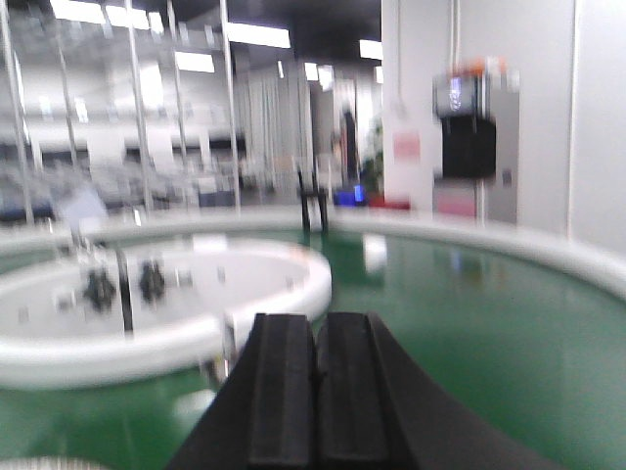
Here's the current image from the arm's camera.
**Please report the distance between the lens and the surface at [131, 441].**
46 centimetres.

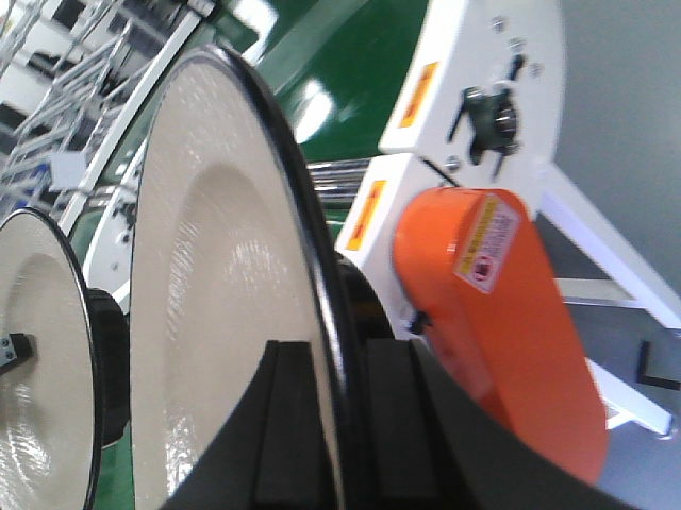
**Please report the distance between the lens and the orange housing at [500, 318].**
47 centimetres.

